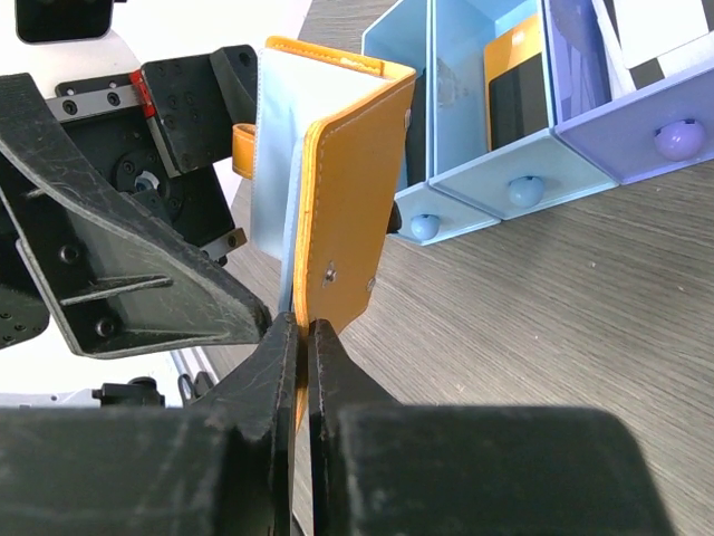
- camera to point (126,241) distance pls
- That's 15.3 centimeters.
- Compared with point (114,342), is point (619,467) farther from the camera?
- nope
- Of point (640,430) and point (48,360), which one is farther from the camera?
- Point (48,360), it's more distant.
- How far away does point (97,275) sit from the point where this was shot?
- Estimated at 16.8 centimeters.
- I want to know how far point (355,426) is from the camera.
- That's 3.5 centimeters.
